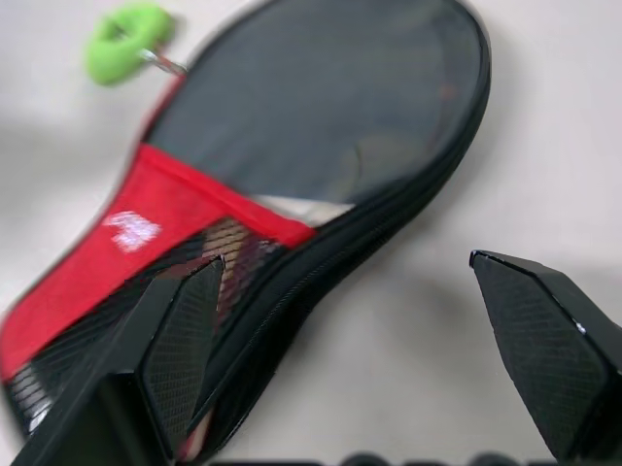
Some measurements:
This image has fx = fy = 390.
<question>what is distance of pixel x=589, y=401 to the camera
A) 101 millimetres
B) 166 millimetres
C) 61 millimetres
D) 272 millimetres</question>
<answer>C</answer>
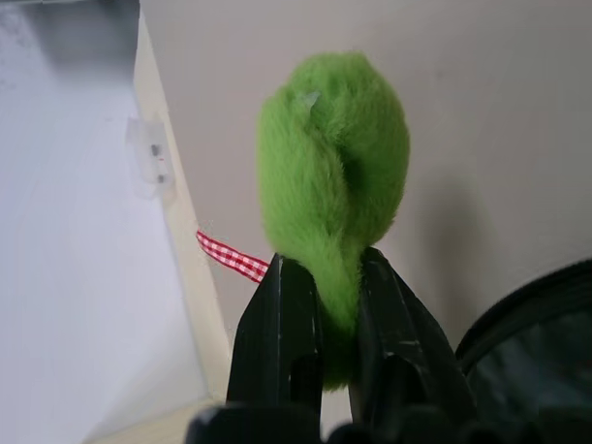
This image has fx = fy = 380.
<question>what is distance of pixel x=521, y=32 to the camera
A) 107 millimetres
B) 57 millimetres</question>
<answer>A</answer>
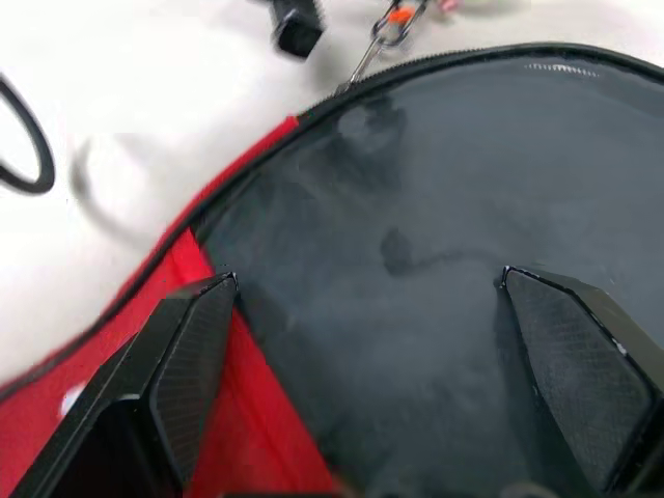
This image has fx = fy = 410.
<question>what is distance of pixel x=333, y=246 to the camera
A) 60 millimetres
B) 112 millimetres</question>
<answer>B</answer>
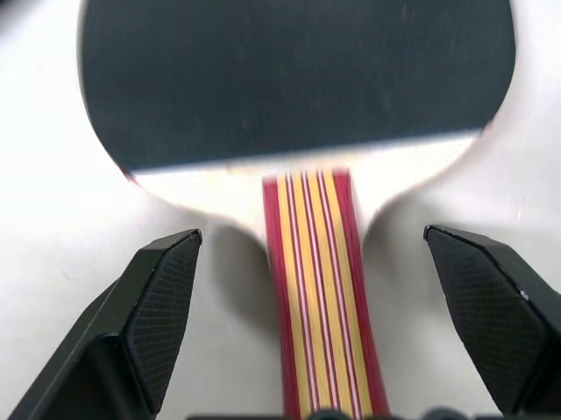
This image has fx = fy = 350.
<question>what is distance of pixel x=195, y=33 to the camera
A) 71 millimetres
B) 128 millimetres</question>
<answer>B</answer>
